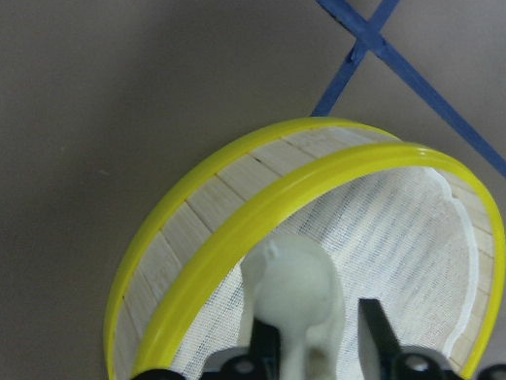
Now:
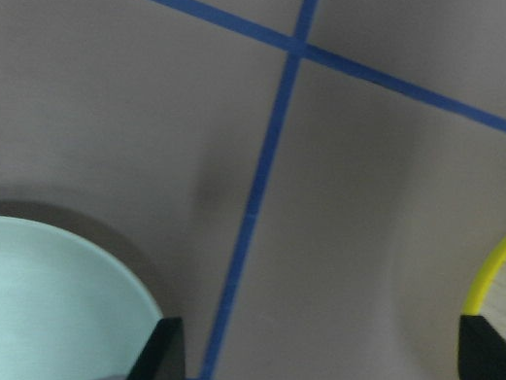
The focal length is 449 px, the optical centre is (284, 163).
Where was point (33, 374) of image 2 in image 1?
out of view
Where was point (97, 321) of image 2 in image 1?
out of view
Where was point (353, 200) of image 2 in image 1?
out of view
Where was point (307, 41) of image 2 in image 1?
out of view
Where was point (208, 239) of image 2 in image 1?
out of view
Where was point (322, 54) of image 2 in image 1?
out of view
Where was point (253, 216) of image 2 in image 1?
out of view
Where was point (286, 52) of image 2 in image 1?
out of view
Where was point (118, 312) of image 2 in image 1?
out of view
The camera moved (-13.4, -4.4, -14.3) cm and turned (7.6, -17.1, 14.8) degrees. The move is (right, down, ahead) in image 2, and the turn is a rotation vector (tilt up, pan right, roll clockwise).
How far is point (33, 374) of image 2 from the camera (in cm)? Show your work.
Same point in image 1: out of view, so can't triangulate
Depth by eye: about 27.0 cm
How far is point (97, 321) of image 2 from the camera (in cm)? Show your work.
Same point in image 1: out of view, so can't triangulate
Depth by eye: about 27.7 cm
